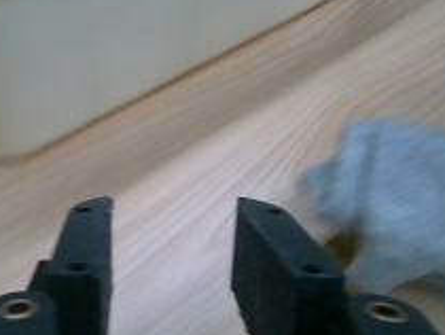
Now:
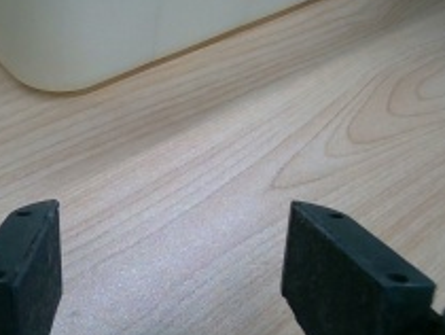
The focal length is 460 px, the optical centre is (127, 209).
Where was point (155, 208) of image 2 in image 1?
hidden
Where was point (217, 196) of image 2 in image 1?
[159, 255]
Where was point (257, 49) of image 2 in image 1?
[208, 91]
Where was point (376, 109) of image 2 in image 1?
[325, 145]
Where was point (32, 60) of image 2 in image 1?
out of view
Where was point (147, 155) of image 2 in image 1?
hidden
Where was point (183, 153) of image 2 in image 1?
[128, 211]
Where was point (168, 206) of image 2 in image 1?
hidden
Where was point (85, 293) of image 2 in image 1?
out of view
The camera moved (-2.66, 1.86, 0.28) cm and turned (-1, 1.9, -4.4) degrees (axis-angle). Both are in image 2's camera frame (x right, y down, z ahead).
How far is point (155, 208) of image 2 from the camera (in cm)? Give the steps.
Same point in image 1: hidden, so can't triangulate
Estimated depth ≈ 15.6 cm
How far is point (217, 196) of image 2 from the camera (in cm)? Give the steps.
Same point in image 1: (159, 255)
Lens distortion: small
Corrected for the turn = (159, 255) rotated by (1, -1.9, 4.4) degrees = (140, 249)
Disparity in x = 140 − 217 = -77 px
Pixels from centre = 140 − 127 = 13 px
Depth = (focal length × move right − pixels from centre × move ahead) / disparity = (460 × (-2.66) − 13 × 0.28) / (-77) = (-1223.6 − 3.64) / (-77) = -1227.24 / (-77) = 15.9 cm
